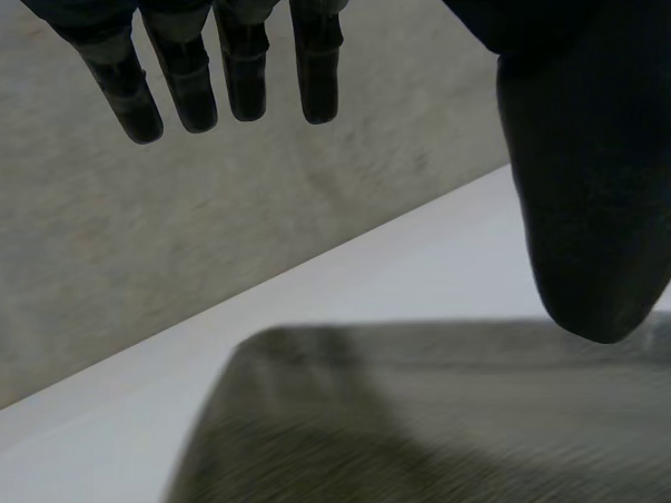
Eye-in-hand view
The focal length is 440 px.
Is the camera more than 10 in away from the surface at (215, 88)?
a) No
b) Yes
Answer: b
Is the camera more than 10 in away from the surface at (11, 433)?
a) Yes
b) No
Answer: a
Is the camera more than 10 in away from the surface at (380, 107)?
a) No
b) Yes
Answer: b
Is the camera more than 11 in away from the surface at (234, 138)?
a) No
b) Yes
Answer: b
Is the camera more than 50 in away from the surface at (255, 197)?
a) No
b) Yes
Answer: a
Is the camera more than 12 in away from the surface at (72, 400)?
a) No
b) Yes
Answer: b
